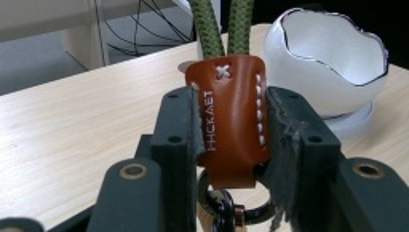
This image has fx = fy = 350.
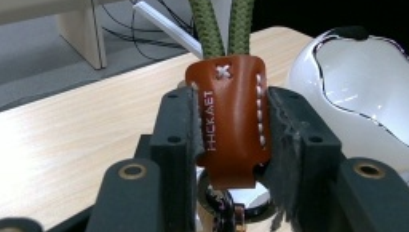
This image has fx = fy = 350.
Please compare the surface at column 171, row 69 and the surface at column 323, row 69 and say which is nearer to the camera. surface at column 323, row 69
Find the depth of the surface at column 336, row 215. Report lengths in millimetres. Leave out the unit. 75
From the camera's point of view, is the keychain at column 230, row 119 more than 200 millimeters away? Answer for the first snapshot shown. no
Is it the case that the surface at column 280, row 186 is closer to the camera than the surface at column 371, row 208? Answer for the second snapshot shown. no
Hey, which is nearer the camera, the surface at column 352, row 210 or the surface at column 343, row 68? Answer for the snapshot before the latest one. surface at column 352, row 210
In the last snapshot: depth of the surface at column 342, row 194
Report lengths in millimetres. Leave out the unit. 69
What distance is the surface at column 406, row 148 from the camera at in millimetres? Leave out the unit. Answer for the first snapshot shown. 376
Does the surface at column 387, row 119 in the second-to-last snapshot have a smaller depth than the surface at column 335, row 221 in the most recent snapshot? no
